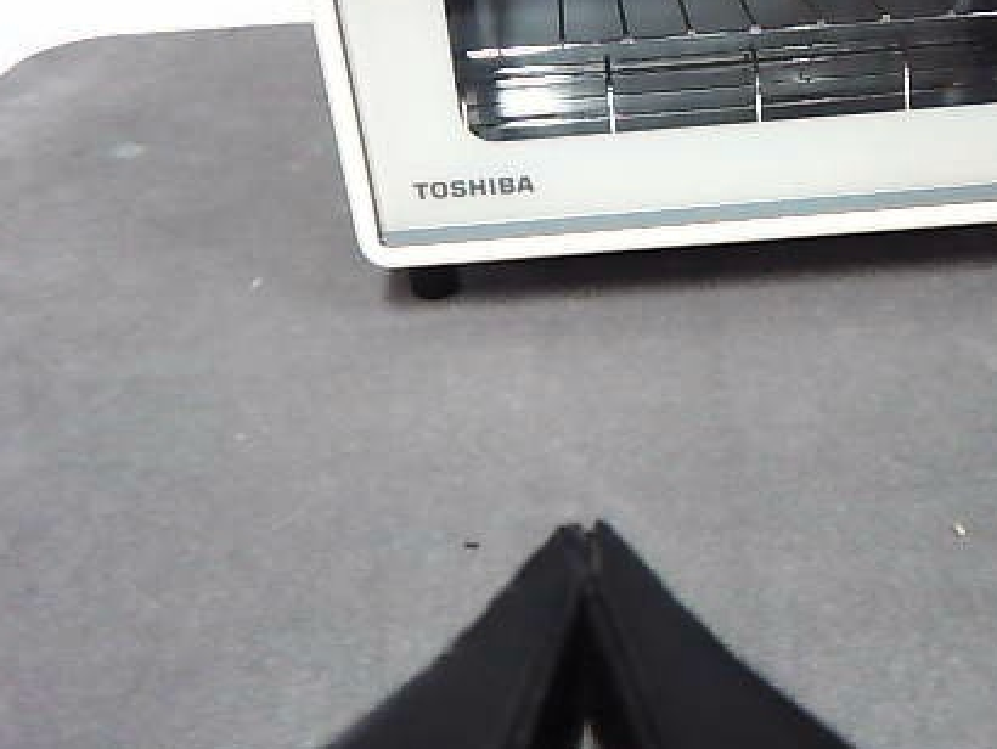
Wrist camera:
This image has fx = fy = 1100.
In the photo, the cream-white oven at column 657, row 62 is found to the right of the gripper.
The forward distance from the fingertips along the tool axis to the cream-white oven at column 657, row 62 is 26.9 cm.
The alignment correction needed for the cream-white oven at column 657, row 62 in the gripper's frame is 2.4 cm right and 2.8 cm up.
